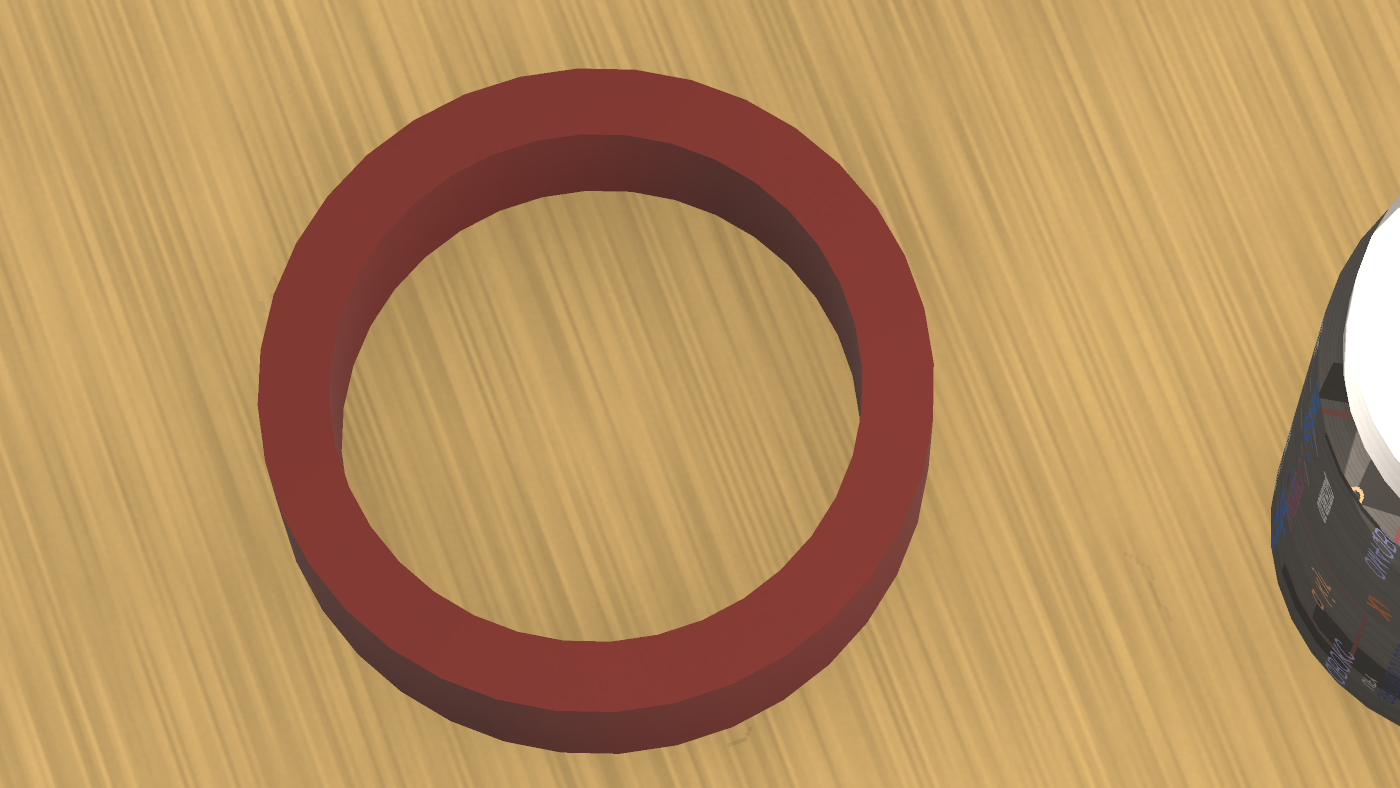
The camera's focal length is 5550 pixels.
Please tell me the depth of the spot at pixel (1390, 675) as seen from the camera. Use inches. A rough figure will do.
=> ~30 inches
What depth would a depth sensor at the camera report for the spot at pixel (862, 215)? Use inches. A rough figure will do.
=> ~31 inches
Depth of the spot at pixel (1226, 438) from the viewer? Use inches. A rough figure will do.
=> ~32 inches
